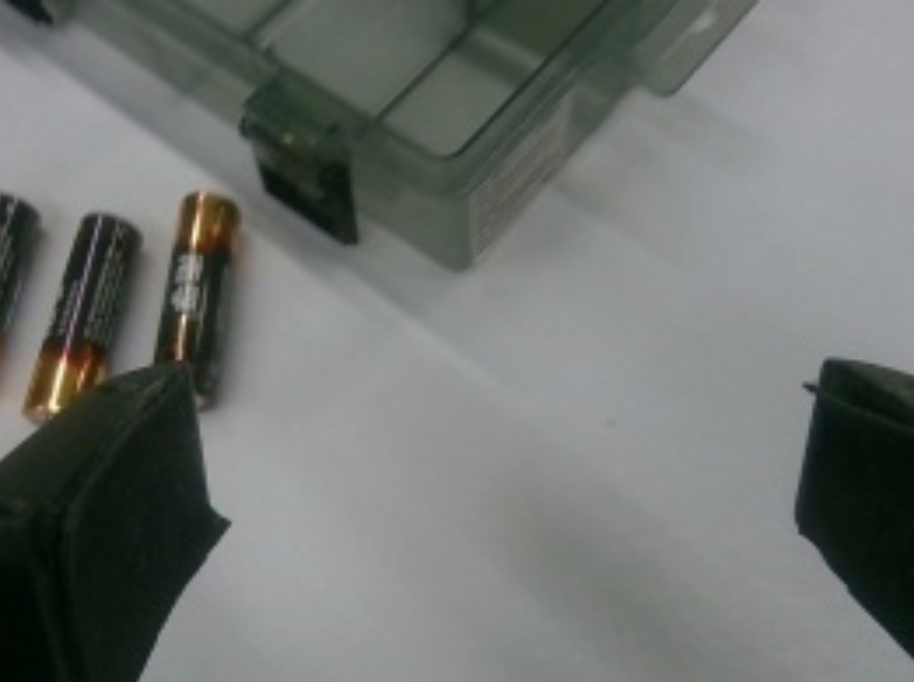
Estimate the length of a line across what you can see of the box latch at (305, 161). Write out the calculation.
Real size ≈ 2.8 cm
Edge pixels: (242, 110), (351, 198)
Size in the image = sqrt((351 - 242)^2 + (198 - 110)^2) = 140 px
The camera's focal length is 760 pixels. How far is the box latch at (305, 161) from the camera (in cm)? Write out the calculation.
Distance from the camera = focal length * real size / size in the image = 760 * 2.8 / 140 = 15.2 cm
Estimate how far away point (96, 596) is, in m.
0.071
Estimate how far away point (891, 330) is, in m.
0.164
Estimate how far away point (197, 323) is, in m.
0.165
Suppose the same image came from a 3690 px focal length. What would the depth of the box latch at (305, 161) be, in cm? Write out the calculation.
Distance from the camera = focal length * real size / size in the image = 3690 * 2.8 / 140 = 73.8 cm
